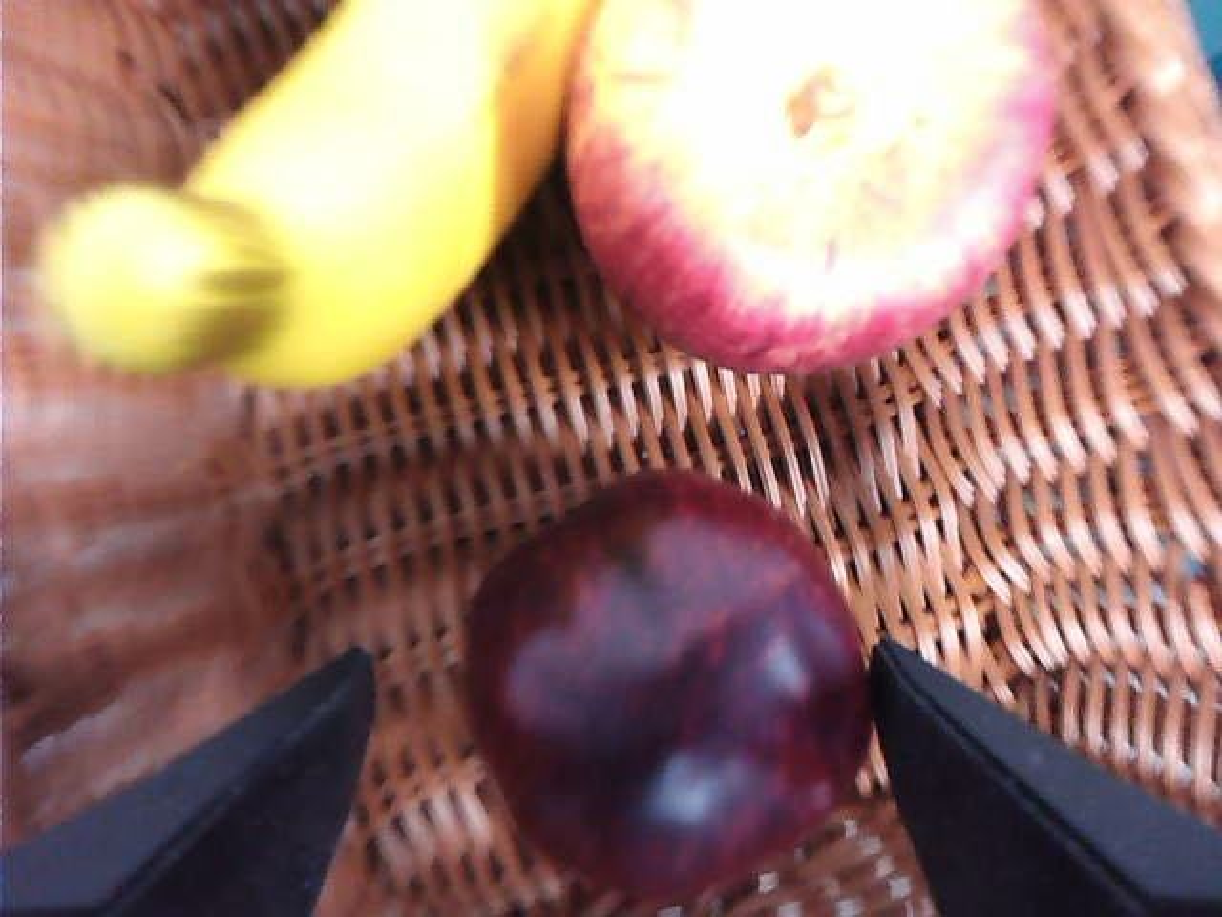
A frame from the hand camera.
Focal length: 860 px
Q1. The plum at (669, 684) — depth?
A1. 10.7 cm.

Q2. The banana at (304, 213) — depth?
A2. 10.0 cm.

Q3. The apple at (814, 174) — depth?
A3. 11.4 cm.

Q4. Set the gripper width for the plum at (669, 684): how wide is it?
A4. 5.3 cm.

